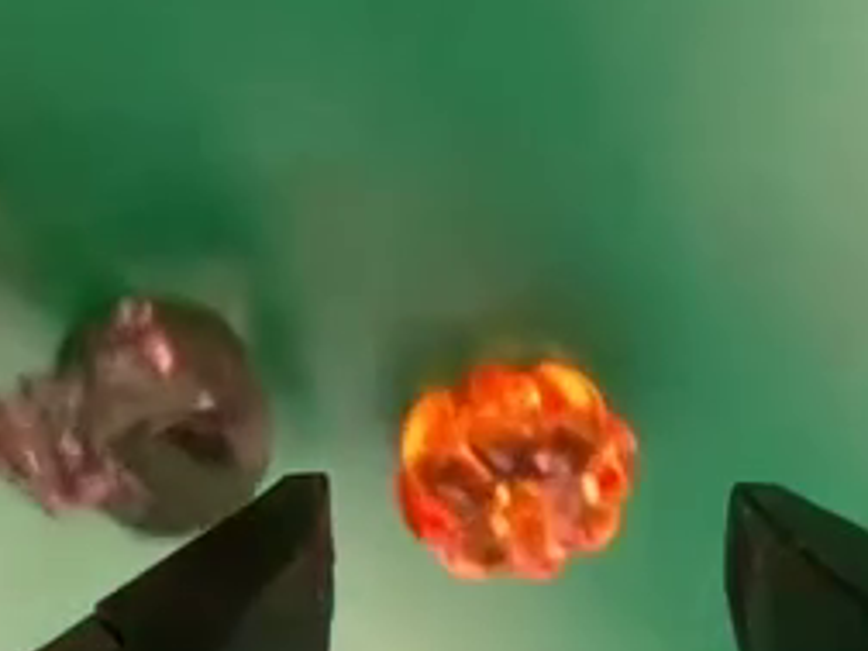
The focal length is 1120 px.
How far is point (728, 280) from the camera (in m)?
0.102
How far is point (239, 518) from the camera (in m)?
0.094
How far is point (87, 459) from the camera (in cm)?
10.0
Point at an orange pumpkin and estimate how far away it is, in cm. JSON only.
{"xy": [514, 466], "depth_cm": 10.2}
